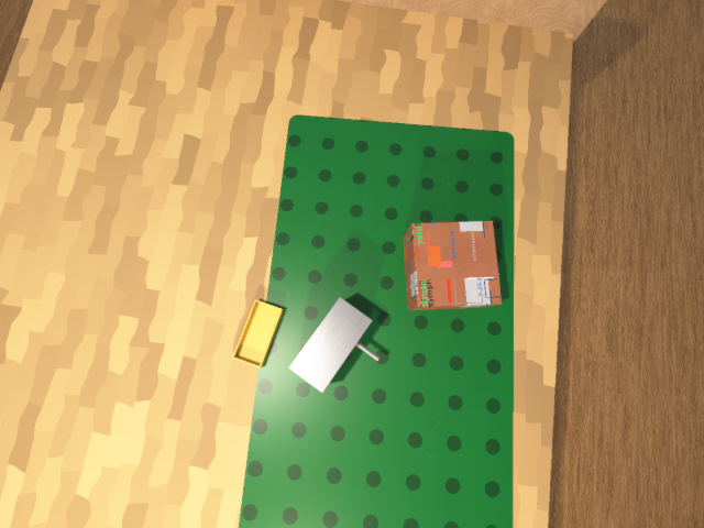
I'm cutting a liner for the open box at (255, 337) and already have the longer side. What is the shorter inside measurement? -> 3.9 centimetres
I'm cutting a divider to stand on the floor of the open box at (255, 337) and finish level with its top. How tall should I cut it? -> 1.5 centimetres
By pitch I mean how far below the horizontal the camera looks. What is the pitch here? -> 80 degrees
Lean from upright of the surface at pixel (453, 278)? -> 90 degrees
